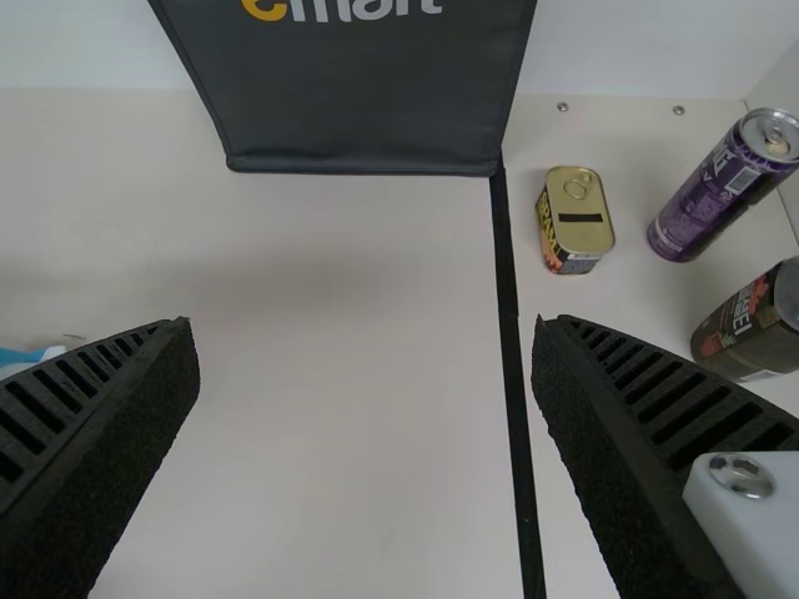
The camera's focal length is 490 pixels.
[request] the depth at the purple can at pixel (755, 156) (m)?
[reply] about 0.369m
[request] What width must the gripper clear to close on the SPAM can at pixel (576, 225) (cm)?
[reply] about 6.5cm
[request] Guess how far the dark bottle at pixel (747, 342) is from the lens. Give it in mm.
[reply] about 380mm
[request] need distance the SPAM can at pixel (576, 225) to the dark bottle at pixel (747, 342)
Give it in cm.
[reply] about 16.9cm
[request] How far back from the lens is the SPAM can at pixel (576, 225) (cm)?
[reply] about 46.1cm
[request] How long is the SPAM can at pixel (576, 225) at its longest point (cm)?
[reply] about 10.9cm
